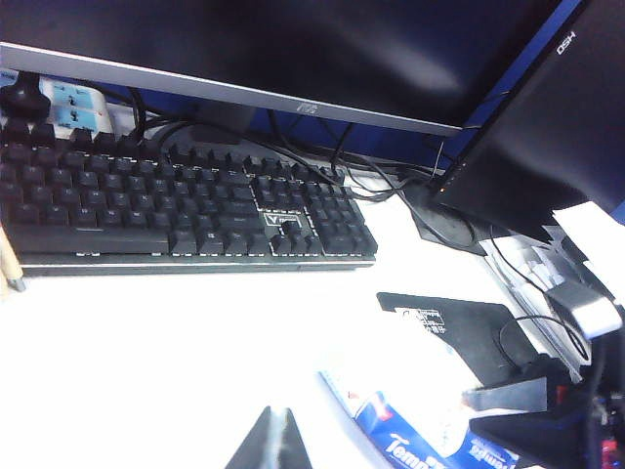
**What distance along the pointing axis separates the jaws from the keyboard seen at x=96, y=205?
A) 10 inches B) 19 inches**
A) 10 inches

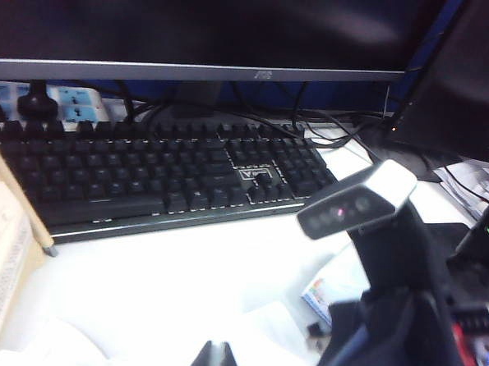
**What distance along the pointing axis separates the jaws from the keyboard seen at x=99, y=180?
A) 10 inches B) 15 inches C) 5 inches D) 7 inches**
A) 10 inches

